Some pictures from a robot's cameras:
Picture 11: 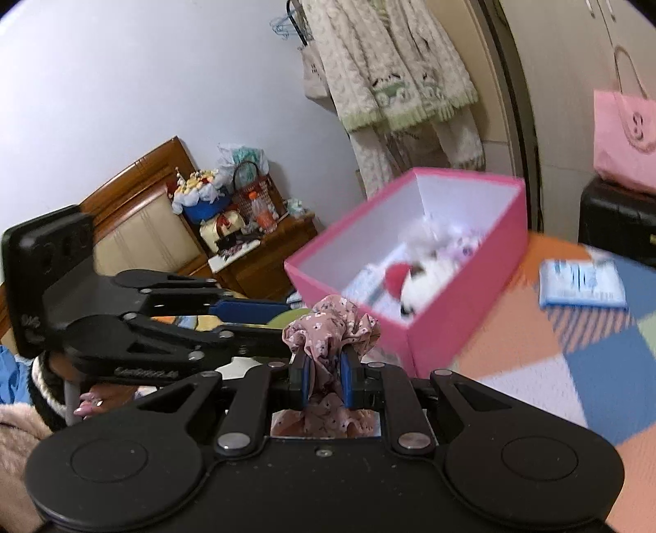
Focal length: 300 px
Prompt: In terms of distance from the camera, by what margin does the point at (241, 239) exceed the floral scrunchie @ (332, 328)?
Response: 106.0 centimeters

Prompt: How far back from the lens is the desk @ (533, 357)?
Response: 26.4 centimeters

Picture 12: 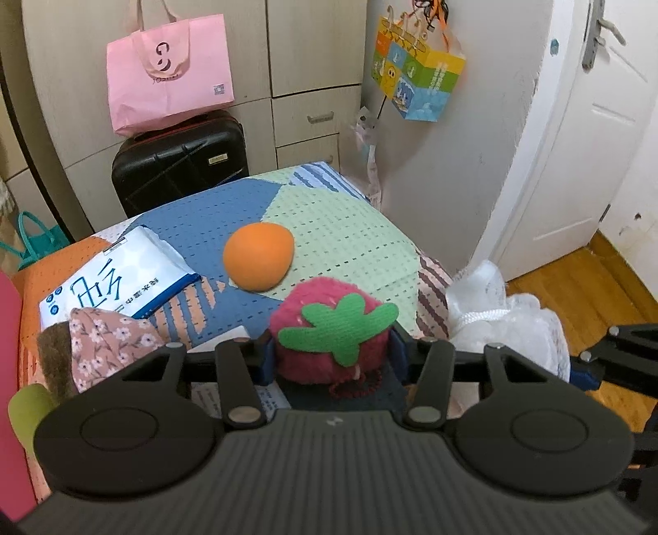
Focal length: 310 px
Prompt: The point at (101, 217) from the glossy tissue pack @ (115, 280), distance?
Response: 87.8 centimeters

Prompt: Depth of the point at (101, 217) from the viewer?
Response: 79.0 centimeters

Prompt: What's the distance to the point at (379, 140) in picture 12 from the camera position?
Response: 103.3 centimeters

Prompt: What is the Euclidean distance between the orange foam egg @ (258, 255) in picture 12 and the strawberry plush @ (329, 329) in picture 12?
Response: 7.2 centimeters

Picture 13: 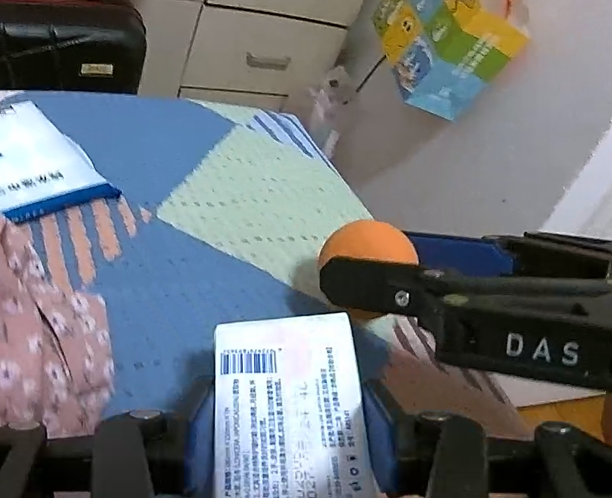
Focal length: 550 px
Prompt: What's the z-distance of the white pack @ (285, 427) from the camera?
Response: 12.8 centimeters

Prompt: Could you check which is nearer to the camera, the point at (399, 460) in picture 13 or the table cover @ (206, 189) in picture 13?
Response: The point at (399, 460) in picture 13

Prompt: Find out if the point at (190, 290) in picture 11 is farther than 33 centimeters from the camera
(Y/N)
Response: N

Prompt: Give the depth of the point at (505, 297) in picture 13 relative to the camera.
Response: 14.4 centimeters

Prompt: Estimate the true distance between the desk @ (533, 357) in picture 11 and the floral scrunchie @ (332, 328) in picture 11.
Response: 25.9 centimeters

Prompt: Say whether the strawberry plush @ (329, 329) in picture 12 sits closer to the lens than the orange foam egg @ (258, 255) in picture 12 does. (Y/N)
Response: Y

